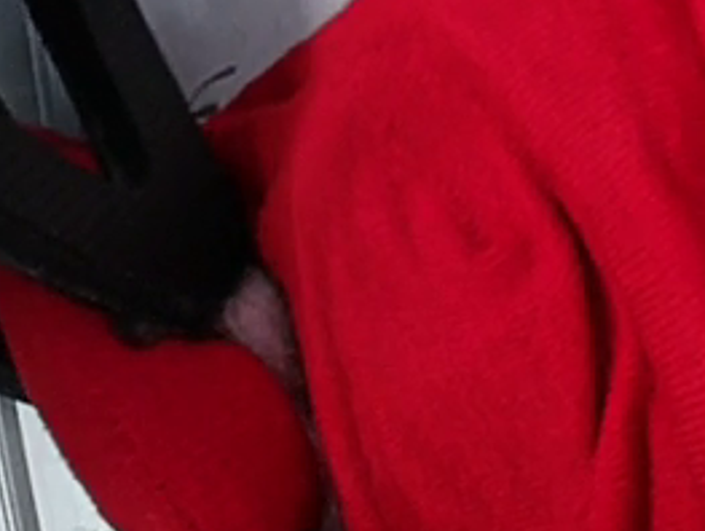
Q: Report the depth value at the surface at column 255, row 181.
A: About 10.6 centimeters.
Q: How much distance separates the camera from the surface at column 213, row 417?
A: About 9.8 centimeters.
Q: The surface at column 306, row 384 and the surface at column 644, row 183: which of them is farther from the lens?
A: The surface at column 306, row 384.
Q: What distance is the surface at column 577, row 301 from the camera at?
A: About 8.3 centimeters.
Q: Work out how far the surface at column 566, row 282 is from the camera's viewpoint.
A: About 8.3 centimeters.
Q: i need the depth for the surface at column 566, row 122
A: About 8.2 centimeters.
